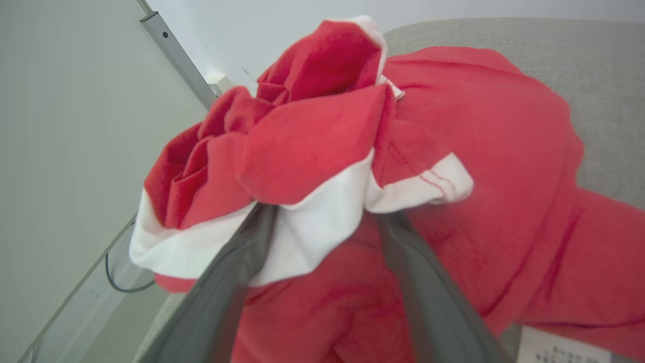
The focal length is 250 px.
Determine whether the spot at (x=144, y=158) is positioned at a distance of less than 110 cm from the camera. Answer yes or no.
Yes
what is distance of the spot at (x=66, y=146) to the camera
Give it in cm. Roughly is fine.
Estimated at 46 cm.
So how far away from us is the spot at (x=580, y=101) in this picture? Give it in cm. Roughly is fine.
Close to 15 cm.
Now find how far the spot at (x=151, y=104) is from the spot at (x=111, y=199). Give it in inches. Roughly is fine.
Roughly 10 in.
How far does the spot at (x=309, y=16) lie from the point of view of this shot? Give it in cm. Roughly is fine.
The depth is 48 cm.
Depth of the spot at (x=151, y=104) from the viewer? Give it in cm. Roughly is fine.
Maybe 58 cm.
